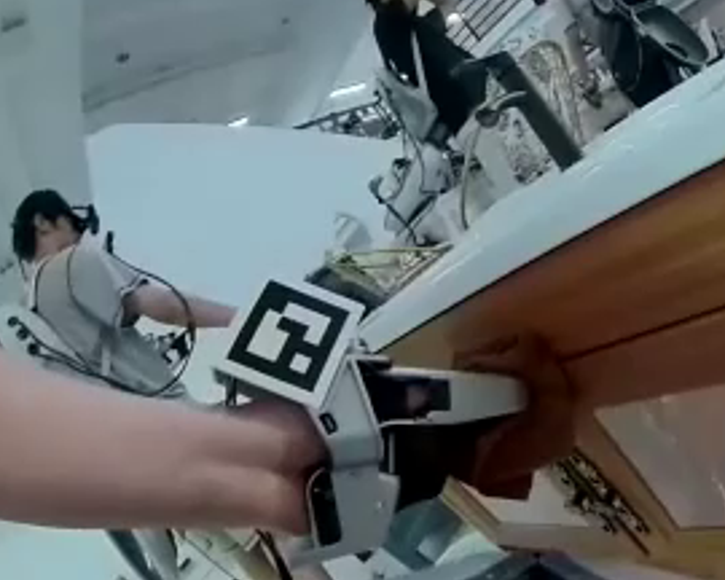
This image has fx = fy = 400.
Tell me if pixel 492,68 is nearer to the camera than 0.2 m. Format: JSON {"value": false}
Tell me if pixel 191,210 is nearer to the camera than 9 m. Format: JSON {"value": true}
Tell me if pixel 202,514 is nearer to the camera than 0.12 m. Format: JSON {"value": false}
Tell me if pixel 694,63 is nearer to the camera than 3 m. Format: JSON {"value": true}
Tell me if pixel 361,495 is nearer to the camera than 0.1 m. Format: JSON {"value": false}
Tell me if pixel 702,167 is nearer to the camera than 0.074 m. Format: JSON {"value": false}
